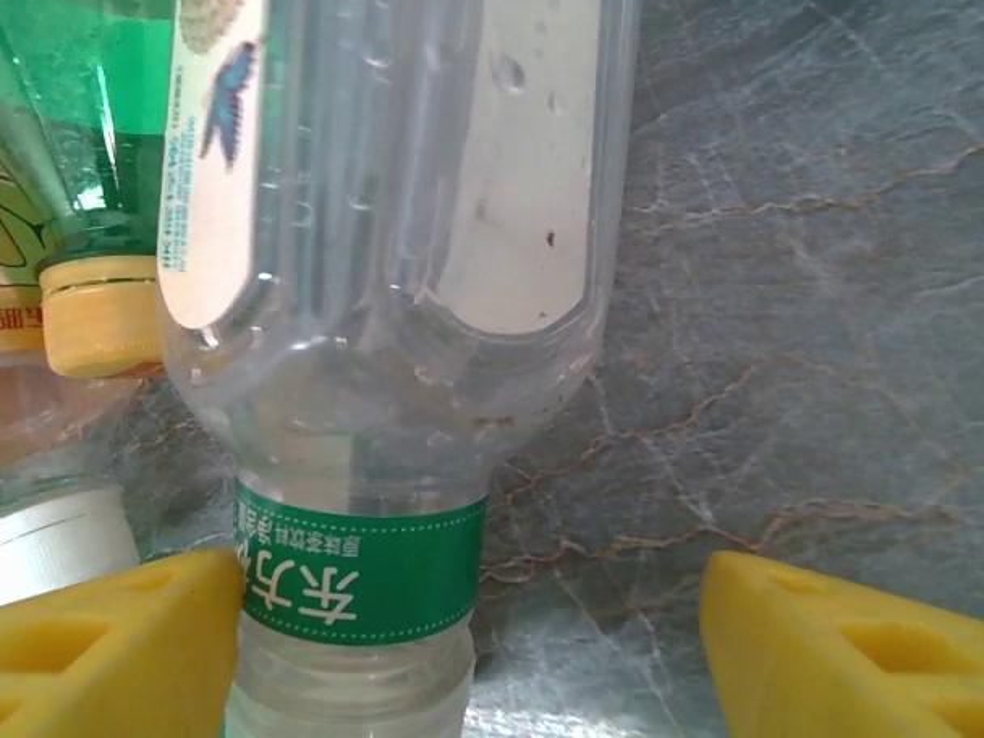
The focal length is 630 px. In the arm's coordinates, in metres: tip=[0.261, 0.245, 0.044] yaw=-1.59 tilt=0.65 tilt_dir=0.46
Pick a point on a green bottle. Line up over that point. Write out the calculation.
Green bottle: pixel (46, 107)
Where the gripper would land: (475, 582)
Gap right in the image ≈ -0.068 m
Gap up in the image ≈ 0.076 m
Image right, in the arm's axes = (cos(yaw), sin(yaw)) = (cos(-1.59), sin(-1.59)) = (-0.019, -1.000)
Image up, in the arm's axes = (-sin(yaw), cos(yaw)) = (1.000, -0.019)
Move = gap right × image right + gap up × image up = -0.068 × (-0.019, -1.000) + 0.076 × (1.000, -0.019) = (0.077, 0.067) m
New position = tip + move = (0.261, 0.245) + (0.077, 0.067) = (0.338, 0.312) m
Distance to move = √(0.077² + 0.067²) = 0.102 m
Lined up before moving (within 0.02 m)? 0.102 ≥ 0.02, so no
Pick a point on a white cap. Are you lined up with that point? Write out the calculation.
White cap: pixel (29, 534)
Where the gripper would land: (475, 582)
Gap right in the image ≈ -0.083 m
Gap up in the image ≈ 0.002 m
Image right, in the arm's axes = (cos(yaw), sin(yaw)) = (cos(-1.59), sin(-1.59)) = (-0.019, -1.000)
Image up, in the arm's axes = (-sin(yaw), cos(yaw)) = (1.000, -0.019)
Move = gap right × image right + gap up × image up = -0.083 × (-0.019, -1.000) + 0.002 × (1.000, -0.019) = (0.004, 0.083) m
New position = tip + move = (0.261, 0.245) + (0.004, 0.083) = (0.265, 0.328) m
Distance to move = √(0.004² + 0.083²) = 0.083 m
Lined up (within 0.02 m)? 0.083 ≥ 0.02, so no
